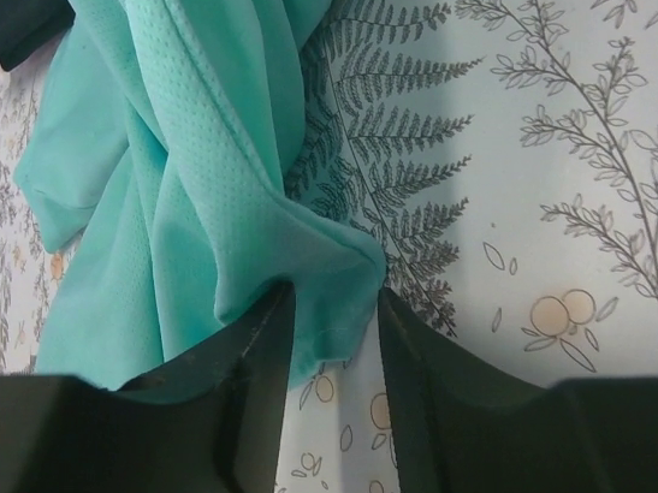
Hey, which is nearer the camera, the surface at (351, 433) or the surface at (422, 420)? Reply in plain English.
Pretty sure it's the surface at (422, 420).
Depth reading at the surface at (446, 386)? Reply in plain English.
7.1 cm.
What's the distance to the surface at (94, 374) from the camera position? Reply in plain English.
The depth is 16.8 cm.
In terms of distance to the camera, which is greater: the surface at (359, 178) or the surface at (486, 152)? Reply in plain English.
The surface at (359, 178) is the farther one.
